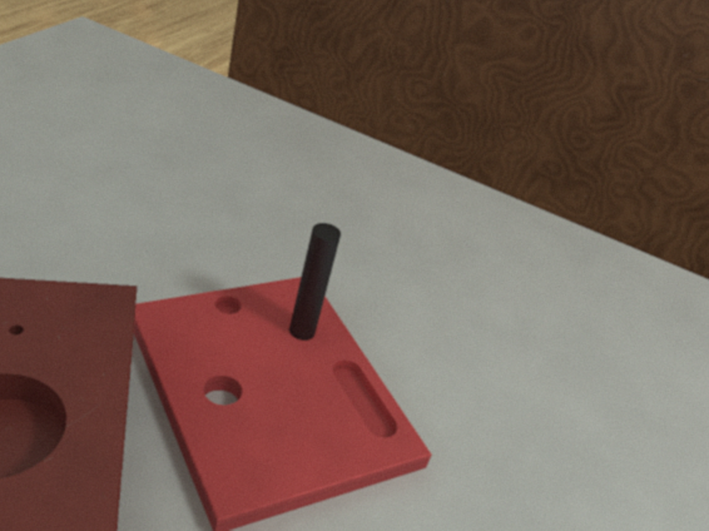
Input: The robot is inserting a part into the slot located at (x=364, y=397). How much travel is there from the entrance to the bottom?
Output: around 0.6 centimeters
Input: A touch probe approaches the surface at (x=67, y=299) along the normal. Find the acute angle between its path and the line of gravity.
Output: around 0 deg
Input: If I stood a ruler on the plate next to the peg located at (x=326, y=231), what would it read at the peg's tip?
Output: around 5.8 centimeters
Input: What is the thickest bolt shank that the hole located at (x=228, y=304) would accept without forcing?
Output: around 1.3 centimeters
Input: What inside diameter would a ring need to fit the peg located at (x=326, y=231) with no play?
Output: around 1.2 centimeters
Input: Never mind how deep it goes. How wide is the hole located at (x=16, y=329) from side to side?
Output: around 0.5 centimeters
